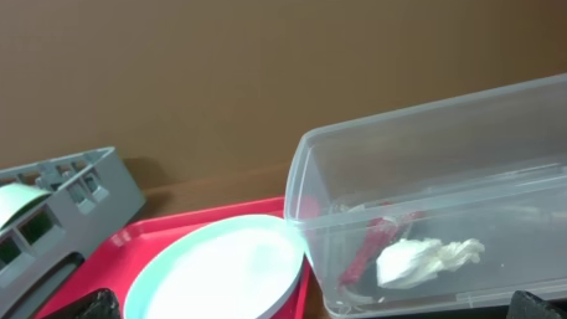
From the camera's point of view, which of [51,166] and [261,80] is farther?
[51,166]

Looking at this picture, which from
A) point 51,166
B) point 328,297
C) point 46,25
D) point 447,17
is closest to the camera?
point 328,297

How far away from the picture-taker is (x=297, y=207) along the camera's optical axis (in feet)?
1.030

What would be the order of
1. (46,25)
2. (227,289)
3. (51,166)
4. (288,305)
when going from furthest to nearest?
(51,166) → (46,25) → (227,289) → (288,305)

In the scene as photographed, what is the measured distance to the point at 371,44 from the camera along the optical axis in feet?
1.796

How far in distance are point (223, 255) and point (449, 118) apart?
0.938 feet

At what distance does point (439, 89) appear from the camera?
55.8 cm

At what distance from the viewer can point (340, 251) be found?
0.302m

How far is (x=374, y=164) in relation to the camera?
445 mm

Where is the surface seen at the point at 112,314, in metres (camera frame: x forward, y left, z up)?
(0.094, 0.039, -0.036)

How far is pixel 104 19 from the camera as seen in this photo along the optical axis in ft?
1.968

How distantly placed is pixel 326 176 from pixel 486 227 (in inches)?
7.83

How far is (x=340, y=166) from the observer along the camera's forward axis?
0.447 meters

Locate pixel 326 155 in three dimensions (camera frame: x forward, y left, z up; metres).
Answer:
(0.437, -0.048, 0.004)

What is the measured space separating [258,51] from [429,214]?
39.0 centimetres

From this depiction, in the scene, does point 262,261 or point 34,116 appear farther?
point 34,116

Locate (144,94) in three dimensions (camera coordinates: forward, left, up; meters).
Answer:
(0.641, 0.214, 0.100)

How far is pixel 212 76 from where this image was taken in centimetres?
60.9

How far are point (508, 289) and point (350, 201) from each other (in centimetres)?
20.4

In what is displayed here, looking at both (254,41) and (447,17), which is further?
(254,41)

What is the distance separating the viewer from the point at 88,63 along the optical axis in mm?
635

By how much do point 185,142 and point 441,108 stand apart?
1.353 ft

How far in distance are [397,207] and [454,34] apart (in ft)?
1.169
